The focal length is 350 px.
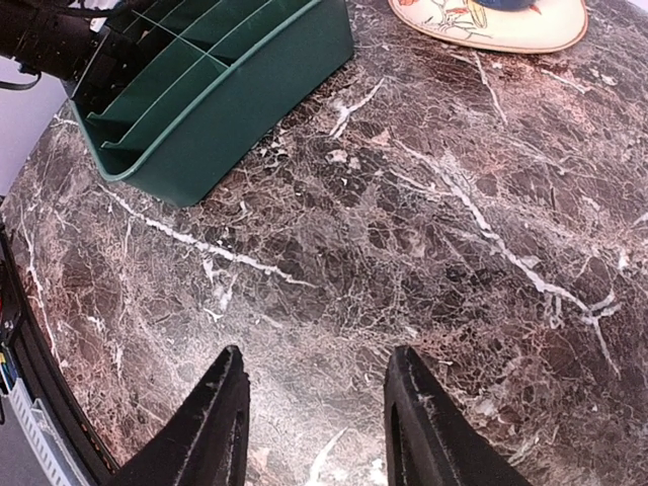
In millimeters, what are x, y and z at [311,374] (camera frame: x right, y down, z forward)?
(-2, 85, 216)

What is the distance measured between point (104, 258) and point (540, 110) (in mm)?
410

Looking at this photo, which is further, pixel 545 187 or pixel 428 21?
pixel 428 21

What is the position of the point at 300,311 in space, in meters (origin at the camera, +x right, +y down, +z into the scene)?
(-0.009, 0.045, 0.230)

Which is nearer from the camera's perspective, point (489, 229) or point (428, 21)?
point (489, 229)

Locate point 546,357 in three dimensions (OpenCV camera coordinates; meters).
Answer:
(0.144, 0.071, 0.174)

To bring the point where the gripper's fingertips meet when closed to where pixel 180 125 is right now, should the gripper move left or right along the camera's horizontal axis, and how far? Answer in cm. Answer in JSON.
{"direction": "left", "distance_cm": 8.6}

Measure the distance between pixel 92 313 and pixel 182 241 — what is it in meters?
0.13

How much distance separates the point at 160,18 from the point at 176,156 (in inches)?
9.30

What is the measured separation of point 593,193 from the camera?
0.19 meters

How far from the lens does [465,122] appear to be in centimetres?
23.3

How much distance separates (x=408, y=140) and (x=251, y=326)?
0.579ft

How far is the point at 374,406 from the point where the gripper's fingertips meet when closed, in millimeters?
143

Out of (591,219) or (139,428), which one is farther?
(139,428)

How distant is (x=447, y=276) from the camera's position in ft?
0.68

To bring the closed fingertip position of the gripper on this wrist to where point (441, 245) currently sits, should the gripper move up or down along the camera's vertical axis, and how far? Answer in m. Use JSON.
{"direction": "up", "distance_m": 0.029}

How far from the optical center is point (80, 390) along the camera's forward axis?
26.9 cm

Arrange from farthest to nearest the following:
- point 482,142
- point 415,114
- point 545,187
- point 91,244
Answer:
1. point 91,244
2. point 415,114
3. point 482,142
4. point 545,187

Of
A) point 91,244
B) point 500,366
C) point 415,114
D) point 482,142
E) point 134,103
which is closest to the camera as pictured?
point 500,366

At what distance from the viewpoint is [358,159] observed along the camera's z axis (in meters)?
0.25

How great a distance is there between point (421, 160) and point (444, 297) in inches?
3.85

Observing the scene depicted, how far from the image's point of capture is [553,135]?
20.9 cm

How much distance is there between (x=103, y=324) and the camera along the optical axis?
11.02 inches

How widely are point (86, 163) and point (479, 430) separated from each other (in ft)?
1.56

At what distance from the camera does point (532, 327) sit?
183 millimetres

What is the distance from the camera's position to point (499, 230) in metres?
0.21

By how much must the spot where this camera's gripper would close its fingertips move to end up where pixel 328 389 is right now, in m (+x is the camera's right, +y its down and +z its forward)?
(0.008, 0.063, 0.129)
